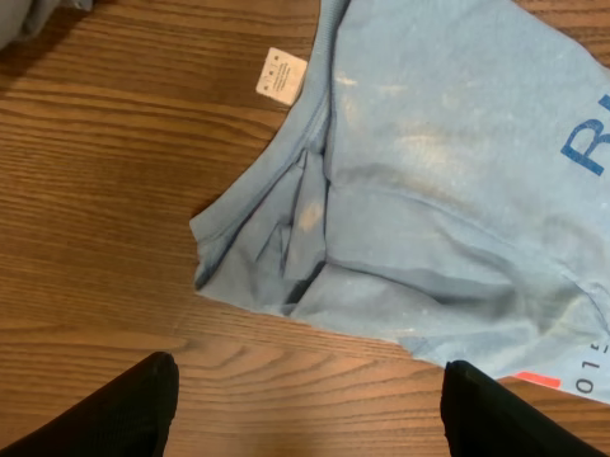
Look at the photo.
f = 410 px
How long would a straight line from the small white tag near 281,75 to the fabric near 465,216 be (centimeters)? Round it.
14cm
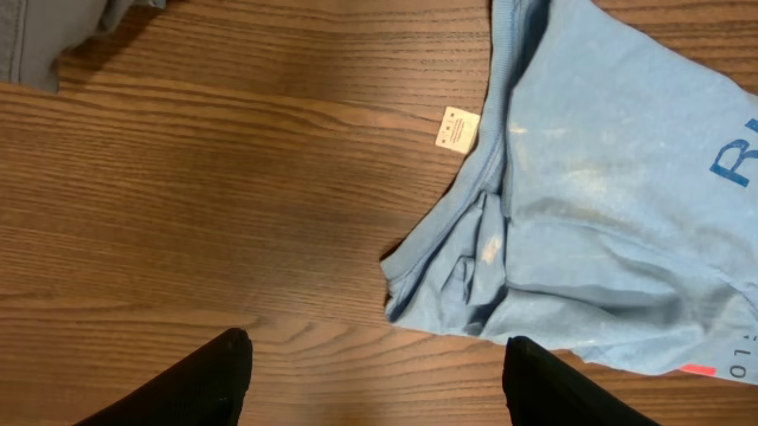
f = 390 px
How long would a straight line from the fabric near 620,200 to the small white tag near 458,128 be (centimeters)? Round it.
13cm
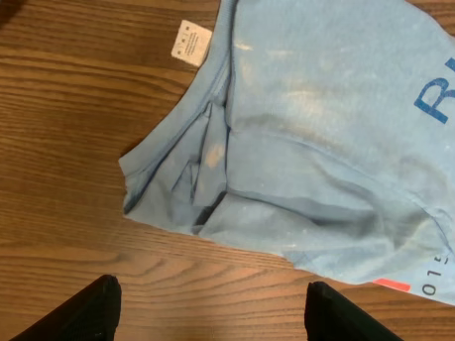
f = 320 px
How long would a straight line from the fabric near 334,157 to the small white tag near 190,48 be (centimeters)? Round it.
14cm
